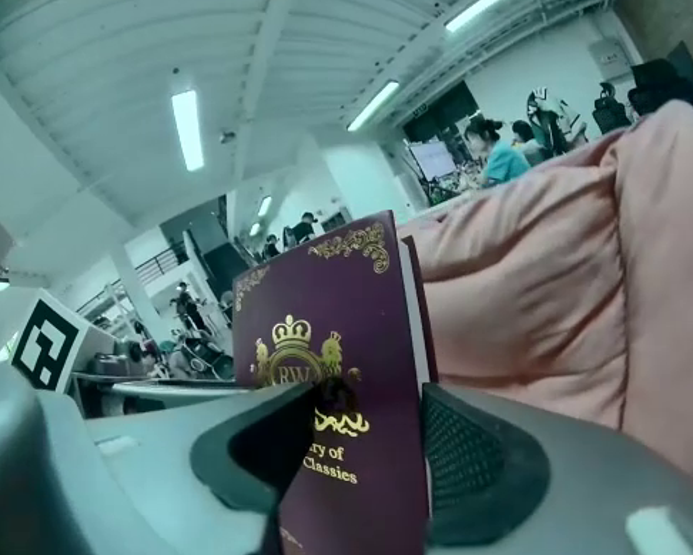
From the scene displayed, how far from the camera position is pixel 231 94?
186.7 centimetres

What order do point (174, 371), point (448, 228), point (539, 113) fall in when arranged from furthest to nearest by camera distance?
1. point (174, 371)
2. point (539, 113)
3. point (448, 228)

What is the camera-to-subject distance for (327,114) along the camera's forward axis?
3267 mm

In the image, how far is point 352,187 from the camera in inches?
148.78

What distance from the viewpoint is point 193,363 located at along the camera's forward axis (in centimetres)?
198.3

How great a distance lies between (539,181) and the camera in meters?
0.156

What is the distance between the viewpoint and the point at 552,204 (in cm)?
14.5

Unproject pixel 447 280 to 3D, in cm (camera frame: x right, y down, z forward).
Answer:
(11.4, 0.3, 23.0)

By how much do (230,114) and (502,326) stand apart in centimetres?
330.0

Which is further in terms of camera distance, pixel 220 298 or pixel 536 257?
pixel 220 298

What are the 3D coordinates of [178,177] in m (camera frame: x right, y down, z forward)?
(-2.595, -1.513, 2.749)

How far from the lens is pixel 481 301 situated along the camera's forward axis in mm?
195

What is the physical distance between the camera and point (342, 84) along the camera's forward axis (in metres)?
2.595

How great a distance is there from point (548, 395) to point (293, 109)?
3793mm

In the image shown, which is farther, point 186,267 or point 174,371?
point 186,267

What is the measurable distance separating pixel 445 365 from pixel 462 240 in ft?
0.541

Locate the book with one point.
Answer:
(344,394)

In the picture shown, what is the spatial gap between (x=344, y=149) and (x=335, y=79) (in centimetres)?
139.3
